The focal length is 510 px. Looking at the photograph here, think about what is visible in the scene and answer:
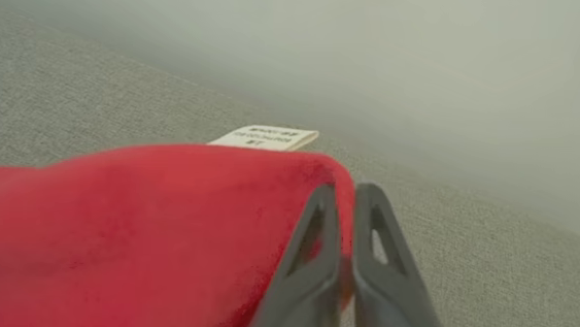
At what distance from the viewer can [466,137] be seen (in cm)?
40.4

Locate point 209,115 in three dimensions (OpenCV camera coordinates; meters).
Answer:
(-0.043, -0.027, 0.288)

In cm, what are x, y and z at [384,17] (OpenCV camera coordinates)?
(6.8, -10.5, 36.1)

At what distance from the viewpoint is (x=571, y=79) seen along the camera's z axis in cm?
33.9

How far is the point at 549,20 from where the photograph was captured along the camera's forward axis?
31.9 cm

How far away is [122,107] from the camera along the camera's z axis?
0.278 metres

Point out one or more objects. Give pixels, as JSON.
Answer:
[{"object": "white label", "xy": [264, 137]}, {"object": "red cloth", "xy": [15, 239]}]

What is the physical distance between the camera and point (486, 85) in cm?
36.7

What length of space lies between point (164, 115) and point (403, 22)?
182 millimetres

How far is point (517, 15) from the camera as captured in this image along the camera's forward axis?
1.067 ft

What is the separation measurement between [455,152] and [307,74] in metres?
0.140

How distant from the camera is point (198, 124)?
0.283m

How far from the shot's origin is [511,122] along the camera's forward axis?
37.9cm
